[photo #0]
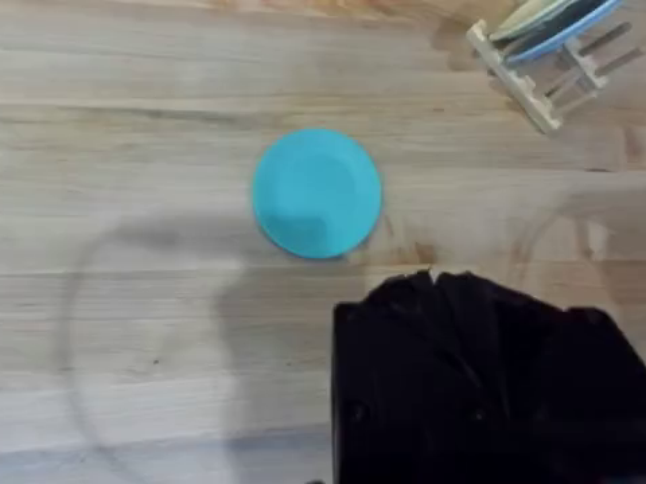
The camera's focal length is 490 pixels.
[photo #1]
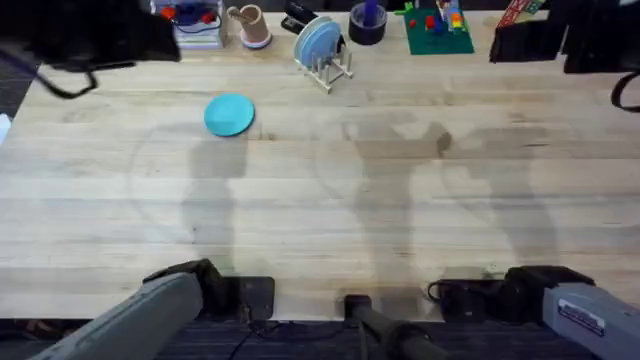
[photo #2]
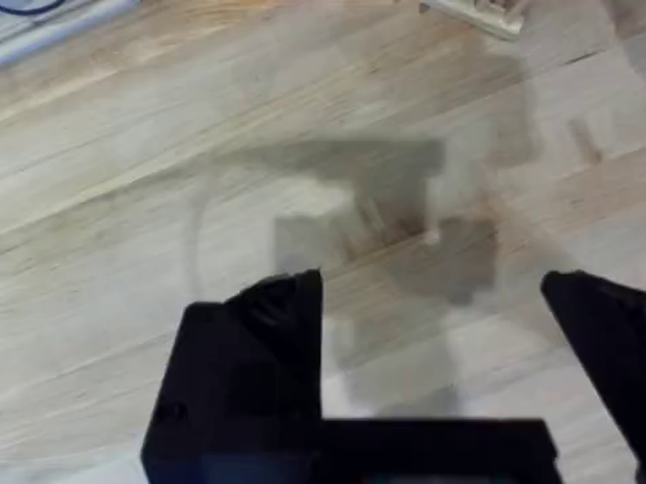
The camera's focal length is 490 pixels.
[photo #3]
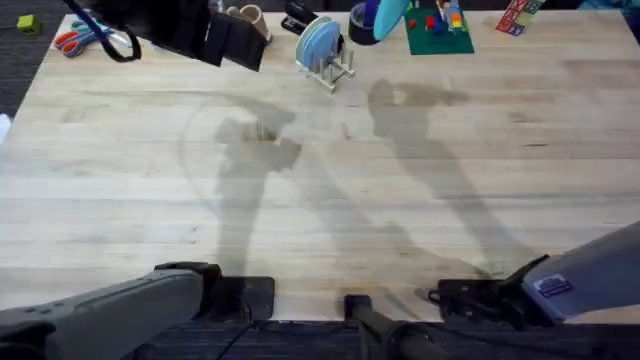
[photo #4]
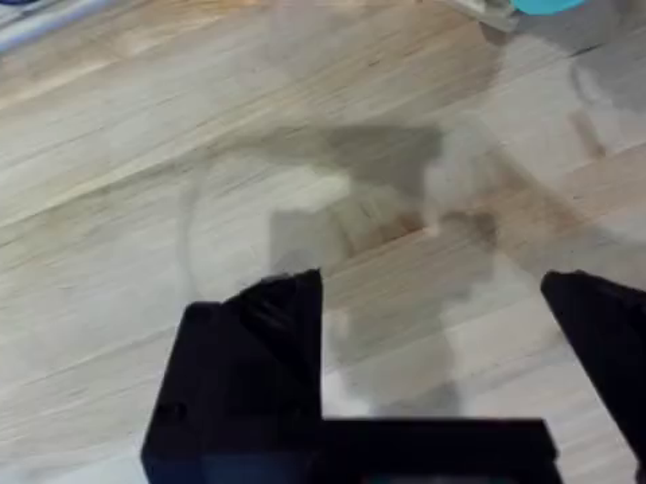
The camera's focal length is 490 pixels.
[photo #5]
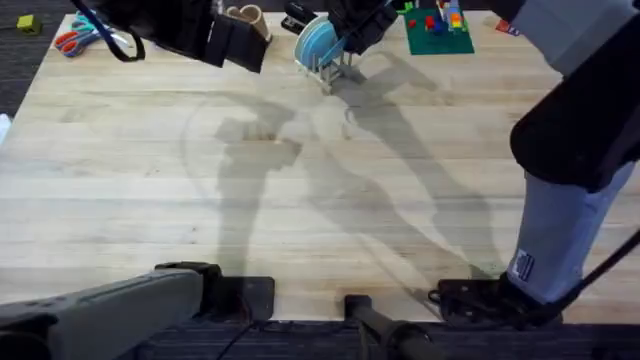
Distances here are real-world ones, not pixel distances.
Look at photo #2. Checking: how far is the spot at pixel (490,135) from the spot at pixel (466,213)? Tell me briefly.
Around 70 mm.
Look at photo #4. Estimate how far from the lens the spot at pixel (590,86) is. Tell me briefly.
Around 415 mm.
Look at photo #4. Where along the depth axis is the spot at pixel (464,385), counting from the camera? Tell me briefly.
About 441 mm from the camera.
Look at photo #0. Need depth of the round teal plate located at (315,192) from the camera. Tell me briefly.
435 mm.
